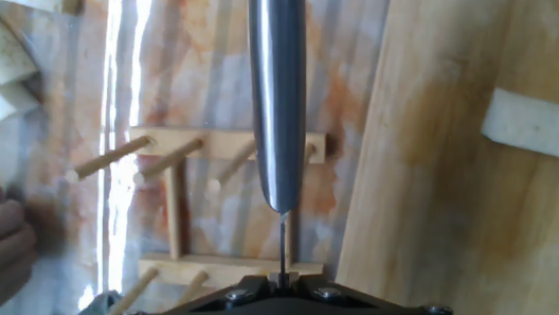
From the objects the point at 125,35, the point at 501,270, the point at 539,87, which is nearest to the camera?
the point at 539,87

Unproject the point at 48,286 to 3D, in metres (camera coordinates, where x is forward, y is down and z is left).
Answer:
(0.453, 0.119, 0.214)

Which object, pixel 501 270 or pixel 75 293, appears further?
pixel 75 293

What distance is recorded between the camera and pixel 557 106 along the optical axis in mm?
310

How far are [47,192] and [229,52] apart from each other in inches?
8.20

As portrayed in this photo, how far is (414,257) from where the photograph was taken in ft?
1.185

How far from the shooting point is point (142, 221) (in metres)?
0.417

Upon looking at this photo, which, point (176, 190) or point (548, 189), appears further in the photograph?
point (176, 190)

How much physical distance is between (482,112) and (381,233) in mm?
114

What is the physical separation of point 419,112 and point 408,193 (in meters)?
0.060

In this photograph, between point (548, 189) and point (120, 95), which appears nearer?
point (548, 189)

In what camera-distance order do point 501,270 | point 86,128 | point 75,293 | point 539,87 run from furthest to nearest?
point 75,293
point 86,128
point 501,270
point 539,87

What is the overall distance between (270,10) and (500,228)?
0.280 metres

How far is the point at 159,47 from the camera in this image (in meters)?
0.376

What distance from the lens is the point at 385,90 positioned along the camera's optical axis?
1.097 feet

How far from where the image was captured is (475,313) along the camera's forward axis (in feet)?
1.189

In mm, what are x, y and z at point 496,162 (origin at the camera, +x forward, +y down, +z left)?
(332, 4, -152)

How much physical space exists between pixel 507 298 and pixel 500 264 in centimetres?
2.8

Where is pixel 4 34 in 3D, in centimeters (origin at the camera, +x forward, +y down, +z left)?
(38.6, -9.7, 21.8)

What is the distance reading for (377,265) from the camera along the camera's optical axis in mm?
369

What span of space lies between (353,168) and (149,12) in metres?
0.197

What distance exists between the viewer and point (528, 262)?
1.132ft

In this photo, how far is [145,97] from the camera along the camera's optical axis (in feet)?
1.273
